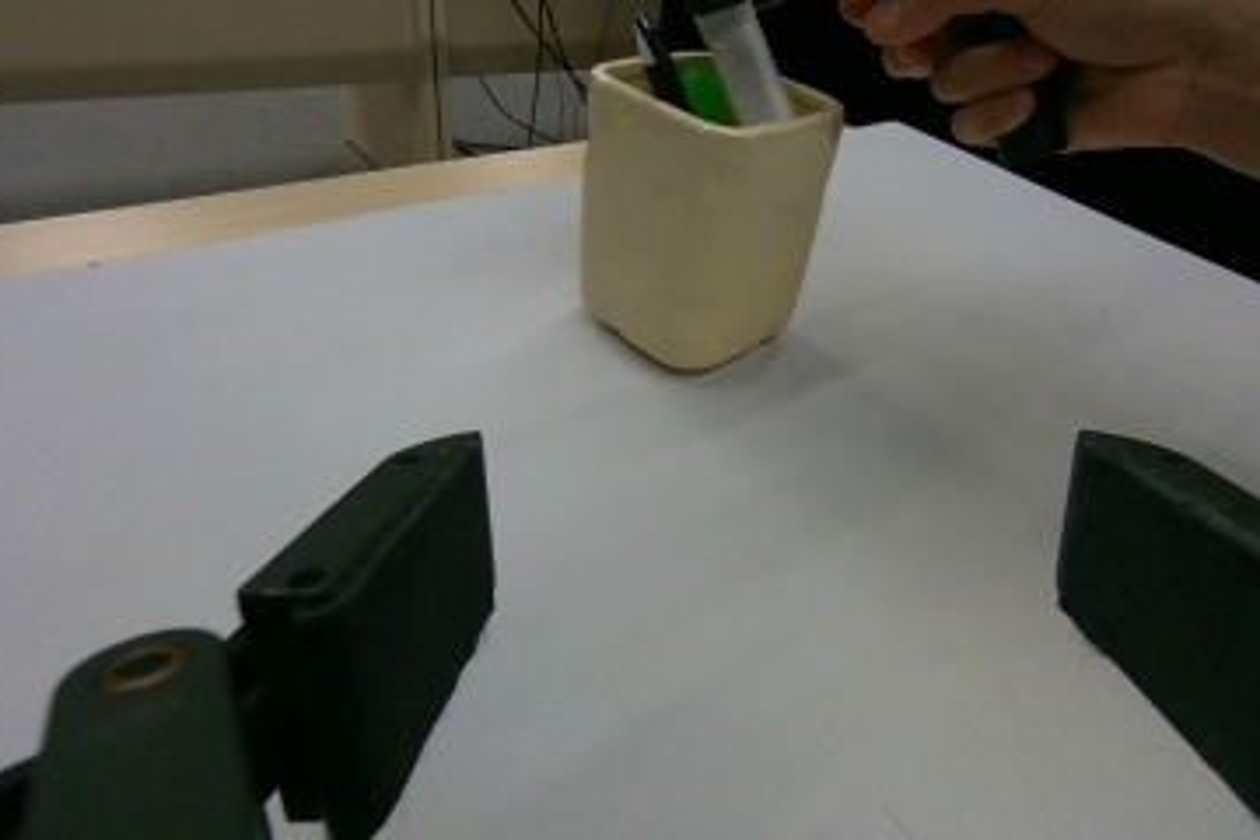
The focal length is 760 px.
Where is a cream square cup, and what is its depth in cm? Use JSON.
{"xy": [705, 190], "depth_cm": 27.5}
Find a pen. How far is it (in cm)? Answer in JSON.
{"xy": [663, 85], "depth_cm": 29.4}
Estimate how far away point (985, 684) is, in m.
0.234
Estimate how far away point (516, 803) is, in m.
0.185
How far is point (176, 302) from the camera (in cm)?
31.7
